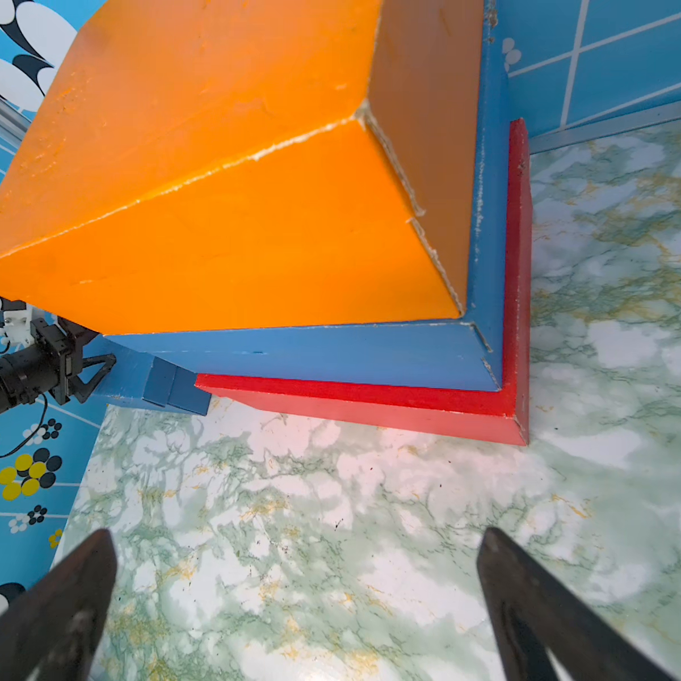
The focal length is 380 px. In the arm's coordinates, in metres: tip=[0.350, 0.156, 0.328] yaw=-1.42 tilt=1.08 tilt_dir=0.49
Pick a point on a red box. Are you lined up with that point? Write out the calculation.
Red box: at (490, 417)
Spot straight below the gripper: (484, 562)
Gap right in the image ~ 0.039 m
Gap up in the image ~ 0.082 m
Image right, in the arm's axes = (cos(yaw), sin(yaw)) = (cos(-1.42), sin(-1.42)) = (0.150, -0.989)
Image up, in the arm's axes = (-sin(yaw), cos(yaw)) = (0.989, 0.150)
Move = gap right * image right + gap up * image up = 0.039 * (0.150, -0.989) + 0.082 * (0.989, 0.150) = (0.087, -0.026) m
Target = tip + move = (0.350, 0.156) + (0.087, -0.026) = (0.437, 0.130) m
Length of the move = sqrt(0.087**2 + (-0.026)**2) = 0.091 m
Lined up (within 0.02 m)? 0.091 >= 0.02, so no
